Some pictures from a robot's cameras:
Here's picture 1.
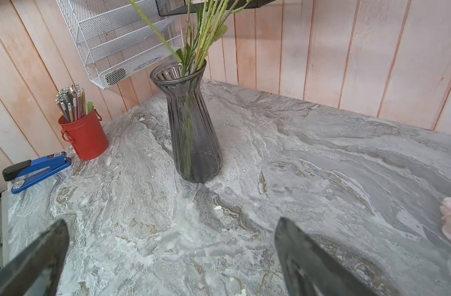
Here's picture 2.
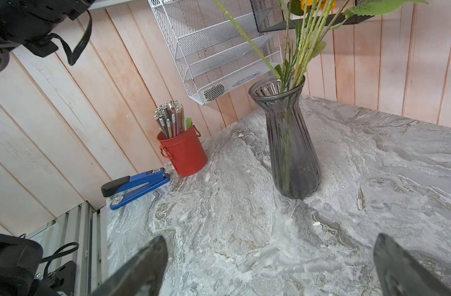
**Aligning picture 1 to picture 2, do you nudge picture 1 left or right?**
right

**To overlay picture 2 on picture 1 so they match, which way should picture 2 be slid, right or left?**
left

